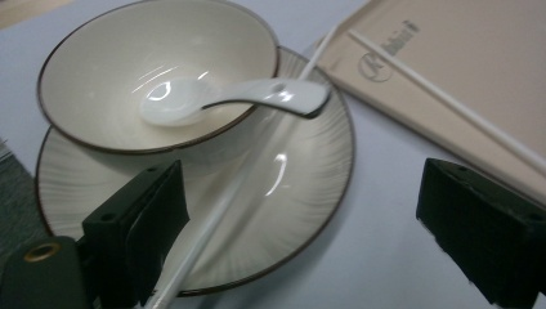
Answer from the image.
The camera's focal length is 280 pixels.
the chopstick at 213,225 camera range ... 16 cm
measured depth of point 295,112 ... 10 cm
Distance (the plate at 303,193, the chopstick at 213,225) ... 6 cm
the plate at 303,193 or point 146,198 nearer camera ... Point 146,198
